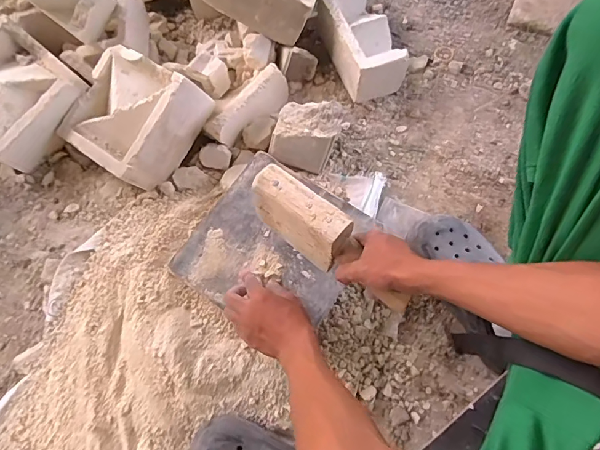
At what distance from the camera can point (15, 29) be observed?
0.770 meters

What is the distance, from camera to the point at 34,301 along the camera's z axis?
28.35 inches

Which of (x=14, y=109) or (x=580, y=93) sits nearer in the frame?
(x=580, y=93)

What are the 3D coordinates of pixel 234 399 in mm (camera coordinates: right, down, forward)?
(-92, 248, 604)

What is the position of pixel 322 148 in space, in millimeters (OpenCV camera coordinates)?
(38, -130, 717)

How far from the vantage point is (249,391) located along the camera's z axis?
1.997 ft

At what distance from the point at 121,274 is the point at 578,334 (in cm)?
59.8

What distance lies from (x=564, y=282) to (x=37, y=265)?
75.9 centimetres

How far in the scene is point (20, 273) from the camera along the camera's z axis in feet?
2.411

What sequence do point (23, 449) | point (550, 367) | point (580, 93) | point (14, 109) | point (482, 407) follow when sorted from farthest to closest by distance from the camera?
1. point (14, 109)
2. point (23, 449)
3. point (482, 407)
4. point (550, 367)
5. point (580, 93)

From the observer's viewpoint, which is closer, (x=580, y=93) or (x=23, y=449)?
(x=580, y=93)

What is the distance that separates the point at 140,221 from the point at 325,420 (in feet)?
1.645

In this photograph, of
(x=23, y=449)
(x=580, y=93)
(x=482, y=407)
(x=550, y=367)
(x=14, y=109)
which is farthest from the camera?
(x=14, y=109)

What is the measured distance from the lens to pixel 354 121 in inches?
32.03

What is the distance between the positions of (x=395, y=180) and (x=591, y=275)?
444mm

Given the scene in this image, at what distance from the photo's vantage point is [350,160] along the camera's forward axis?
2.562ft

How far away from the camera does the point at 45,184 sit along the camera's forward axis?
0.794 meters

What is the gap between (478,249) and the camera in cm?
64.0

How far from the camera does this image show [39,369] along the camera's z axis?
2.170 feet

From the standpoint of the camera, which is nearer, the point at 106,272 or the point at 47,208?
the point at 106,272

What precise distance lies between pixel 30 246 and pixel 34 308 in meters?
0.108

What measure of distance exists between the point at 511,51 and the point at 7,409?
107.1 centimetres

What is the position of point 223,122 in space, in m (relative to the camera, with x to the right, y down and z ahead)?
(-0.131, -0.175, 0.730)
